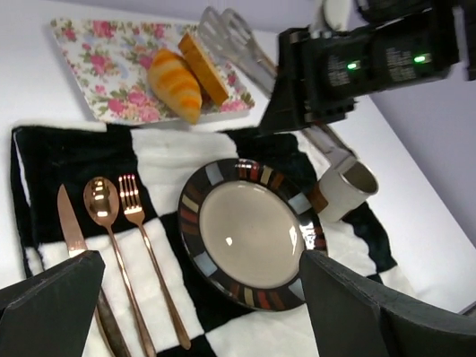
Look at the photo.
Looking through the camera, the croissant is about 20.3 in away.
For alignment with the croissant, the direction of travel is left.
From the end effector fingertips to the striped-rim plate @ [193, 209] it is 11.6 in.
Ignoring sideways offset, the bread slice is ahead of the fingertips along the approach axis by 16.8 in.
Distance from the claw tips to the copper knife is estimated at 10.7 in.
